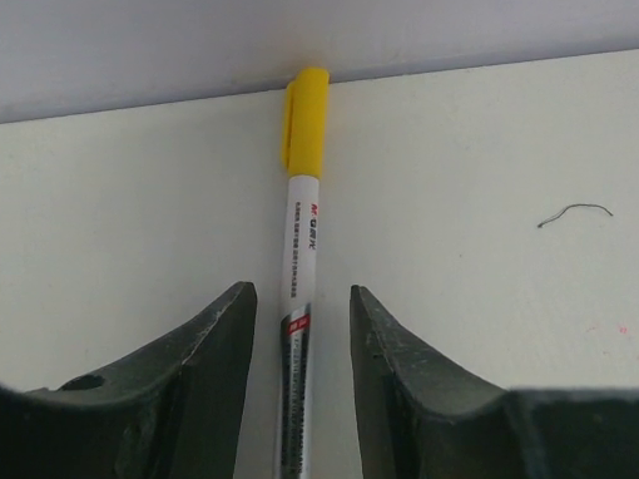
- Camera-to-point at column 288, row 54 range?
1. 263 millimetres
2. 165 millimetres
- 2
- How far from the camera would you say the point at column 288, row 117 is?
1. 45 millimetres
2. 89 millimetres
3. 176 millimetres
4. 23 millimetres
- 3
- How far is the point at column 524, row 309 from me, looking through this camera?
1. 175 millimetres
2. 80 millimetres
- 1
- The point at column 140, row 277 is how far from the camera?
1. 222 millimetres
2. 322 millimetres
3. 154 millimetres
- 3
